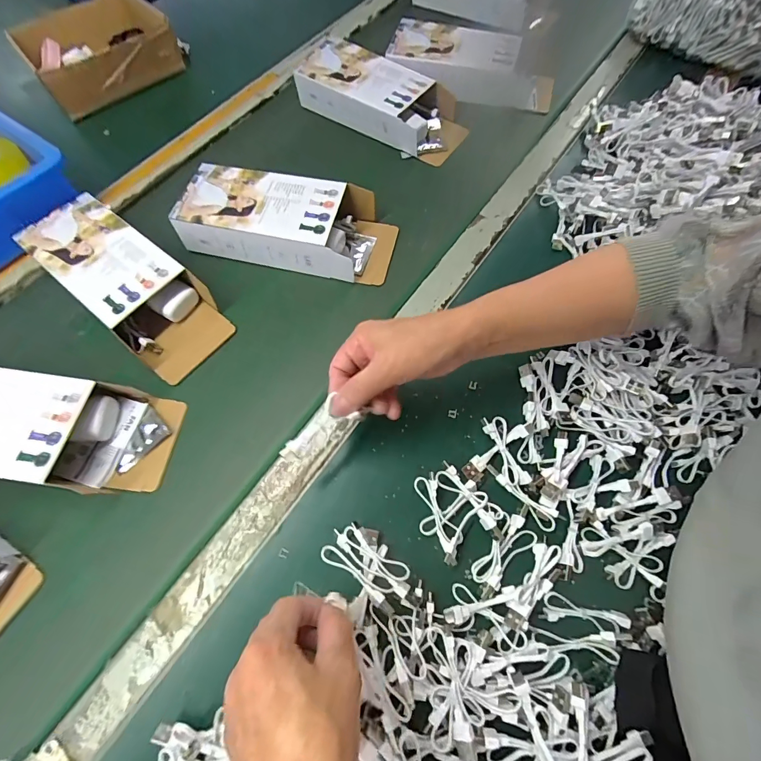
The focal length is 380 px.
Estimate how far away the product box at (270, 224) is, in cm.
47.2
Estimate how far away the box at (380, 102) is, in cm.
55.8
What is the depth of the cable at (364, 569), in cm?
32.2
